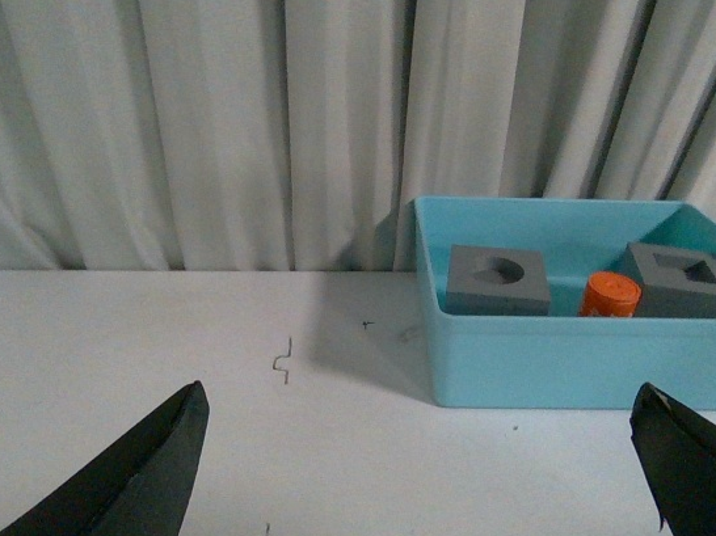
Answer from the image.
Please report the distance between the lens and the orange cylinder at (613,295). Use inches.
roughly 17.5 inches
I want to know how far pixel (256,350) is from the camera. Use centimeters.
roughly 51.8 centimeters
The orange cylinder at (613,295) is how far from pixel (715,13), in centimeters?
roughly 28.5 centimeters
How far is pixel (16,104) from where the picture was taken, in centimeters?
roughly 54.4 centimeters
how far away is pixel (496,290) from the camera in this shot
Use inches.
roughly 18.0 inches
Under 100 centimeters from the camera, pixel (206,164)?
yep
